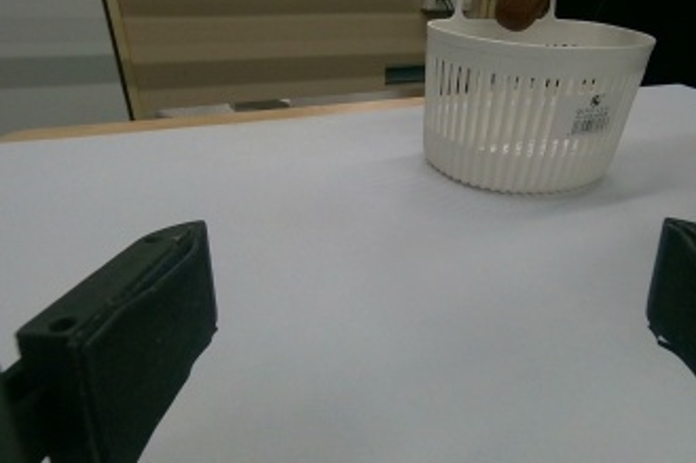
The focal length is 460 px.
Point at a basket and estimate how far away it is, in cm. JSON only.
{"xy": [532, 87], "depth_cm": 27.9}
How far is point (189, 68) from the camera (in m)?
1.32
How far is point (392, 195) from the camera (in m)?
0.31
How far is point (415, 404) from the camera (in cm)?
17.0
